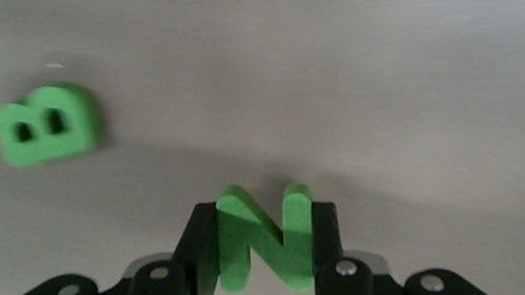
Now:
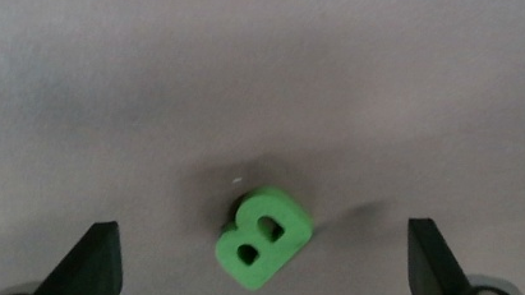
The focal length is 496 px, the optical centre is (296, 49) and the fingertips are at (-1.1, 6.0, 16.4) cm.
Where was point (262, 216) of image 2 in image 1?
[53, 108]
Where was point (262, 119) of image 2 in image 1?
[106, 25]
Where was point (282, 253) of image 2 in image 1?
[54, 149]
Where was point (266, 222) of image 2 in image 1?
[53, 115]
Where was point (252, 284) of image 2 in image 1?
[13, 160]
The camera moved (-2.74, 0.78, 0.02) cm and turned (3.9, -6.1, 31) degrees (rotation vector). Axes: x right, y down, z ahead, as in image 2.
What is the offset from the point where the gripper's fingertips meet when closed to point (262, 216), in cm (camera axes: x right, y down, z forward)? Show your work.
Match in image 1: (53, 108)
Lens distortion: small
Corrected for the turn = (53, 108) rotated by (-3.9, 6.1, -31) degrees = (181, 239)
Disparity in x = 181 − 262 = -81 px
Pixels from centre = 181 − 296 = -115 px
Depth = (focal length × move right − pixels from centre × move ahead) ÷ disparity = (496 × (-2.74) − (-115) × 0.02) ÷ (-81) = (-1359.04 − (-2.3)) ÷ (-81) = -1356.74 ÷ (-81) = 16.7 cm
Right of the camera = (x − centre x) × depth ÷ focal length = (262 − 296) × 16.7 ÷ 496 = -1.1 cm
Down from the camera = (y − centre y) × depth ÷ focal length = (216 − 49) × 16.7 ÷ 496 = 5.6 cm
Offset = (right, down, depth) − fingertips = (-1.1, 5.6, 16.7) − (-1.1, 6.0, 16.4) = (0.0, -0.4, 0.3) cm
If I closed now, would that point be between the fingertips? yes
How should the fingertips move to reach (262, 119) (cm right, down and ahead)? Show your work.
Match in image 1: (106, 25)
Lens distortion: small
Corrected for the turn = (106, 25) rotated by (-3.9, 6.1, -31) degrees = (184, 142)
Disparity in x = 184 − 262 = -78 px
Pixels from centre = 184 − 296 = -112 px
Depth = (focal length × move right − pixels from centre × move ahead) ÷ disparity = (496 × (-2.74) − (-112) × 0.02) ÷ (-78) = (-1359.04 − (-2.24)) ÷ (-78) = -1356.8 ÷ (-78) = 17.4 cm
Right of the camera = (x − centre x) × depth ÷ focal length = (262 − 296) × 17.4 ÷ 496 = -1.2 cm
Down from the camera = (y − centre y) × depth ÷ focal length = (119 − 49) × 17.4 ÷ 496 = 2.5 cm
Offset = (right, down, depth) − fingertips = (-1.2, 2.5, 17.4) − (-1.1, 6.0, 16.4) = (-0.1, -3.5, 1.0) cm
If I closed now, would that point be between the fingertips? no
